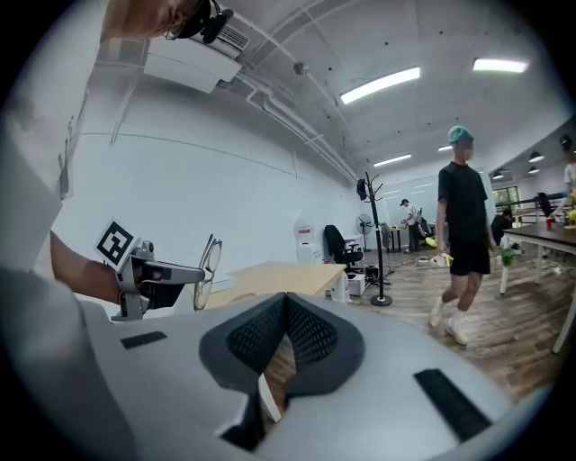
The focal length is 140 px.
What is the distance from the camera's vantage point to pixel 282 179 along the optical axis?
216.6cm

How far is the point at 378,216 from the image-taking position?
454.5 centimetres

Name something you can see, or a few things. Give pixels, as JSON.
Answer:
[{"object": "glasses", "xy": [208, 269]}]

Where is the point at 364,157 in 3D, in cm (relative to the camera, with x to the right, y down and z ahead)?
(289.7, -271.7, 448.1)

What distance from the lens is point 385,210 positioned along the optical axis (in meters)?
4.40

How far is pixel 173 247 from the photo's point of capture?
0.96 metres

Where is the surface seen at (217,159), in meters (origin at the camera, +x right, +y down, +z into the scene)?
(-0.827, -0.782, 1.358)

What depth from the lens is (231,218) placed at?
1.44 m

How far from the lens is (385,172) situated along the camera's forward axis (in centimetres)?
427.3

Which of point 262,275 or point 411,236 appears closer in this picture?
point 262,275

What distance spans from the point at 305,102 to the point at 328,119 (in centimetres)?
87.7

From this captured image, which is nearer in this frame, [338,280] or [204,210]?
[338,280]

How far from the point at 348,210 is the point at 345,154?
1.95 m

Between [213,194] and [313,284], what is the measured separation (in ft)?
4.21

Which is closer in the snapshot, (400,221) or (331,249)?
(331,249)

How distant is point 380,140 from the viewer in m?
3.44

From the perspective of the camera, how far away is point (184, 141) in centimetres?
107.3

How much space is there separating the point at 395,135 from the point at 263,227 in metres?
4.84
